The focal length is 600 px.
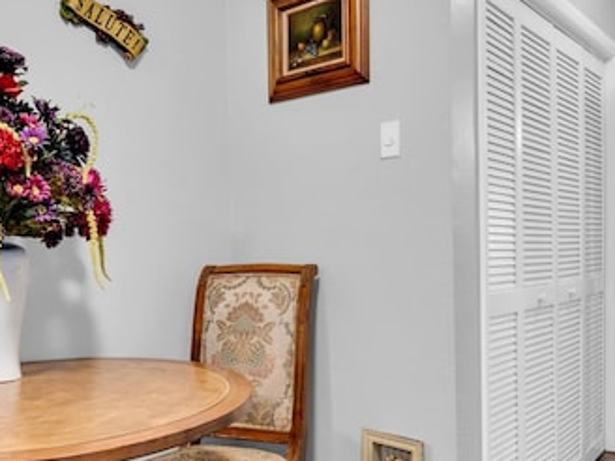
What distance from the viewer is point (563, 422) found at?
2608mm

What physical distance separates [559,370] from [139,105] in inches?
78.7

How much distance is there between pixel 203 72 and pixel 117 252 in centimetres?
79

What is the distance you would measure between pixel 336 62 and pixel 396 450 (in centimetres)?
128

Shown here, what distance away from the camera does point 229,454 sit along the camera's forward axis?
1686mm

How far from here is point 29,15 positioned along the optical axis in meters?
1.80

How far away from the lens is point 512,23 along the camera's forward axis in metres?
2.29

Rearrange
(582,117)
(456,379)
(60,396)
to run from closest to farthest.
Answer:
(60,396)
(456,379)
(582,117)

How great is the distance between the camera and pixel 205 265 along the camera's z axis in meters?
2.29

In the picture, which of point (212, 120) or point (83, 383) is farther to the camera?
point (212, 120)

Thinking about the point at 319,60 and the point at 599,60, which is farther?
the point at 599,60

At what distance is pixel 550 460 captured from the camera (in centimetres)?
247

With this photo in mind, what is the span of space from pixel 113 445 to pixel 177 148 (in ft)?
4.72

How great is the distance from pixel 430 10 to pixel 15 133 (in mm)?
1222

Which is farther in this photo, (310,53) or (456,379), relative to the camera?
(310,53)

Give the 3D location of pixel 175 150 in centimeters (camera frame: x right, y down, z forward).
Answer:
(-48, -29, 220)

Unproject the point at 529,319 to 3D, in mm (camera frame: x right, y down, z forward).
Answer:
(848, 344, 2322)

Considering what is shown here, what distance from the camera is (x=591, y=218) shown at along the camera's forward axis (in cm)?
300

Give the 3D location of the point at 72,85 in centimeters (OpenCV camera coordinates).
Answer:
(-74, -45, 190)

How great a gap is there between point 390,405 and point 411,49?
1.11m

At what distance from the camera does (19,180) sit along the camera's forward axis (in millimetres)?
1255

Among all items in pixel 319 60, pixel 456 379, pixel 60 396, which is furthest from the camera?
pixel 319 60

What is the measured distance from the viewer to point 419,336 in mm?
1844
